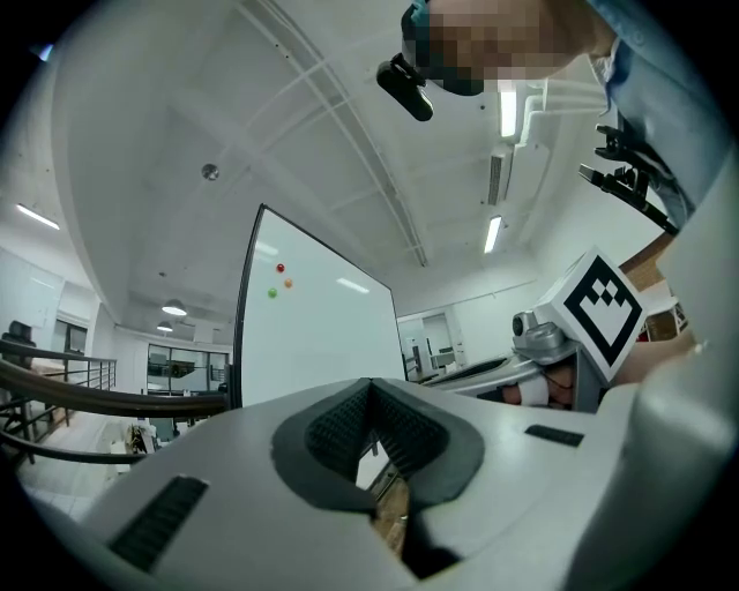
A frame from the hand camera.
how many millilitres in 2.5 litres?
2.5 litres is 2,500 millilitres.
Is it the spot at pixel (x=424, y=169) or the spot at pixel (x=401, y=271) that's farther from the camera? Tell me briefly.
the spot at pixel (x=401, y=271)
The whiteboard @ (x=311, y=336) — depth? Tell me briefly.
About 0.62 meters.
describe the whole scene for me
A fisheye view looks up from a gripper with dark ribbed fingers in an indoor space with a white ceiling and strip lights. A whiteboard with a few small coloured round magnets stands in the middle, with a dark railing to the left. On the right, a person in a light blue top leans in near a device carrying a black and white marker cube.
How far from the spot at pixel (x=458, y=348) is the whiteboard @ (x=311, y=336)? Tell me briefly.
It comes to 4.73 meters.
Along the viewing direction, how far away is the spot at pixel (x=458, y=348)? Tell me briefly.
Looks like 4.33 meters.
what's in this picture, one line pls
A wide-angle gripper view of a bright office-like room with a whiteboard, a railing, a person in blue and a second device with a fiducial marker on it.
